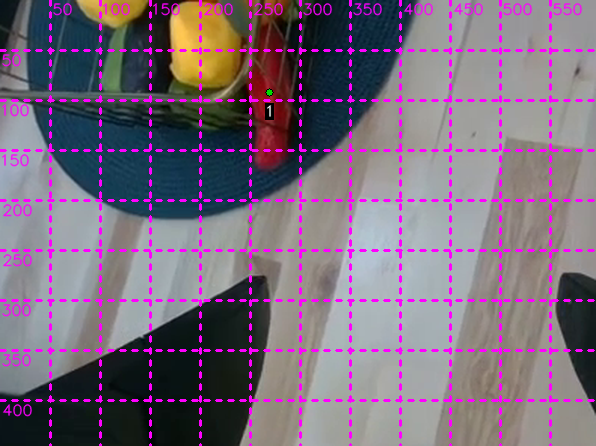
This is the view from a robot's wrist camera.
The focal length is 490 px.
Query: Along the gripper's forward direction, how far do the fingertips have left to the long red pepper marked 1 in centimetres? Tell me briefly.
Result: 23.9 cm from the fingertips.
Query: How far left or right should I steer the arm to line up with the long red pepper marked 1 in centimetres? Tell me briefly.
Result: 7.7 cm to the left, roughly.
